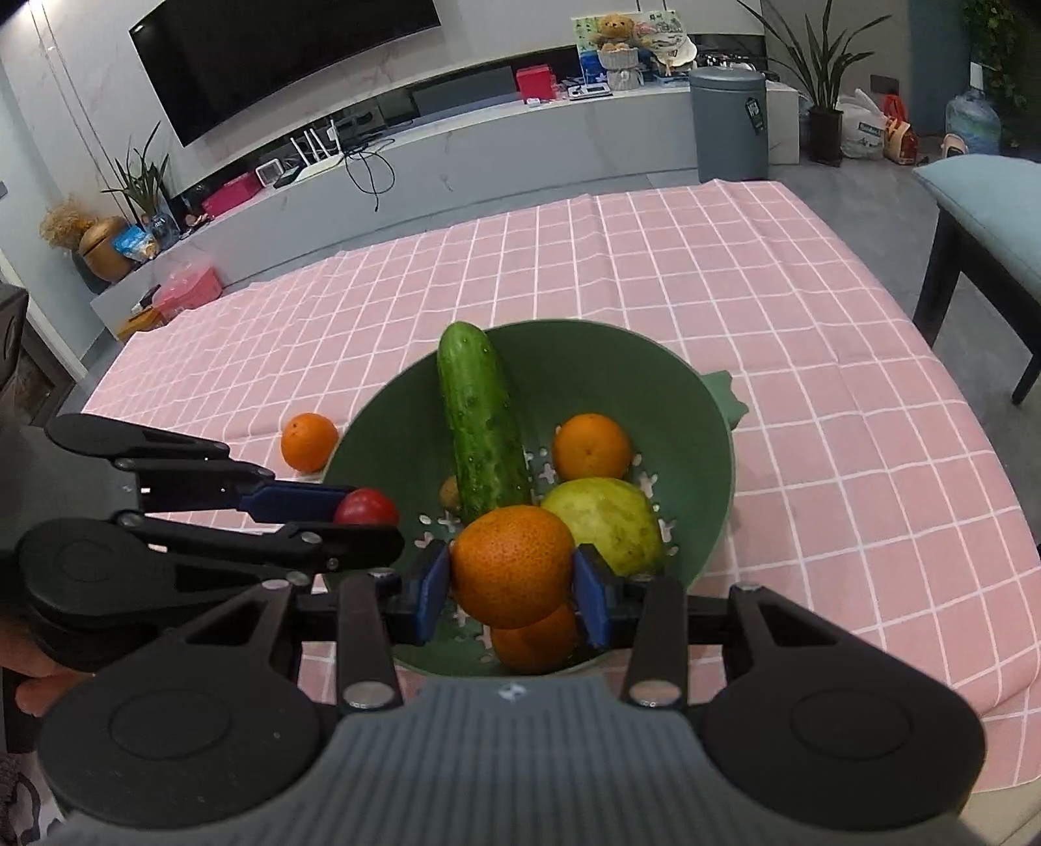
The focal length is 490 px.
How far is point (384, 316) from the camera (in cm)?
47.4
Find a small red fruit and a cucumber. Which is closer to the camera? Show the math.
Small red fruit: at (363, 506), depth ≈ 19.2 cm
Cucumber: at (482, 421), depth ≈ 23.9 cm
Compare the depths: 19.2 < 23.9
Closer: small red fruit
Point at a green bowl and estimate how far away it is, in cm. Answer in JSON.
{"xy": [565, 368], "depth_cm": 28.0}
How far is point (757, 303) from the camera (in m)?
0.356
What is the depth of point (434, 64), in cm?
140.0
